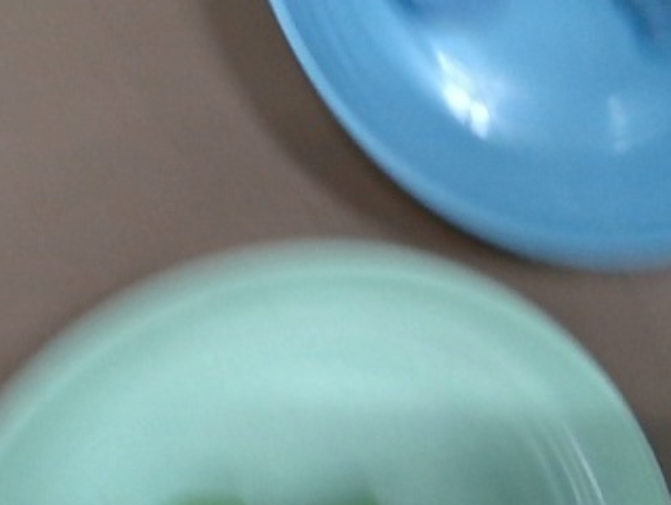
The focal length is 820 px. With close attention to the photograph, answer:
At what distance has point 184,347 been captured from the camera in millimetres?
201

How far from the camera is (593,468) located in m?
0.22

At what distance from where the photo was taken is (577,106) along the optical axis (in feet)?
0.74

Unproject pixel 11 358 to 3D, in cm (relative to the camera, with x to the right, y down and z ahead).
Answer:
(-7.9, 2.6, 19.6)

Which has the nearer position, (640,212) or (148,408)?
(148,408)

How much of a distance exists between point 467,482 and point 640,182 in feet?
0.31

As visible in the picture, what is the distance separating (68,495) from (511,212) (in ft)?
0.43

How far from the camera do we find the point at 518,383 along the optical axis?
21.9 cm

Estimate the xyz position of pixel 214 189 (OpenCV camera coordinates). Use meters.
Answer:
(-0.031, -0.016, 0.210)

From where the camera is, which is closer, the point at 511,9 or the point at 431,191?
the point at 431,191

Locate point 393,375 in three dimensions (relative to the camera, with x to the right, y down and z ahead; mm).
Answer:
(15, 33, 216)

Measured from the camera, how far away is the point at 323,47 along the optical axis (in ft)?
0.67

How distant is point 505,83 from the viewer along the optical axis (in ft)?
0.74

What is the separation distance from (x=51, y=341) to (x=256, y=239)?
0.06 meters

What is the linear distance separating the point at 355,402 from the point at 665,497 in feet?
0.29

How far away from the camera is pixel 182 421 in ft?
0.66

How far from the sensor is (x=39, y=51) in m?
0.20

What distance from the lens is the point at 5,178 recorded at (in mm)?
198

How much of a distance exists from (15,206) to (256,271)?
0.199 feet

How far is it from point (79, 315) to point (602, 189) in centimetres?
13.9

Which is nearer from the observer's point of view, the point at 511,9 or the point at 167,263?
the point at 167,263
